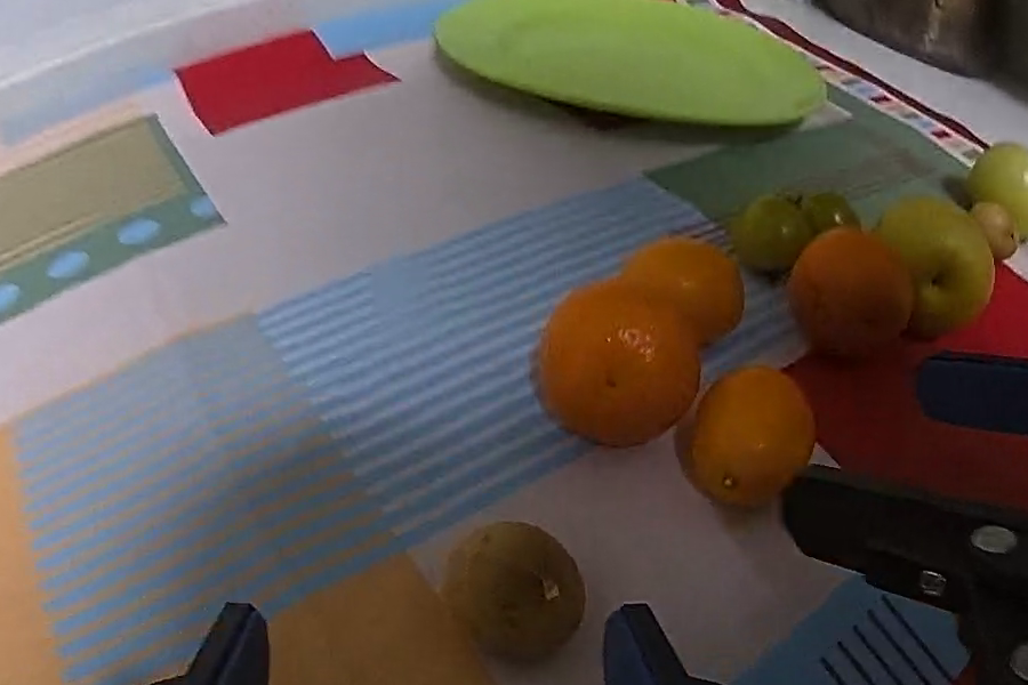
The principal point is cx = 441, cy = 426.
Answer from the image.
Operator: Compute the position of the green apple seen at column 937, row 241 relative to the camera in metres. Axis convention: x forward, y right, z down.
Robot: (0.178, 0.161, -0.063)
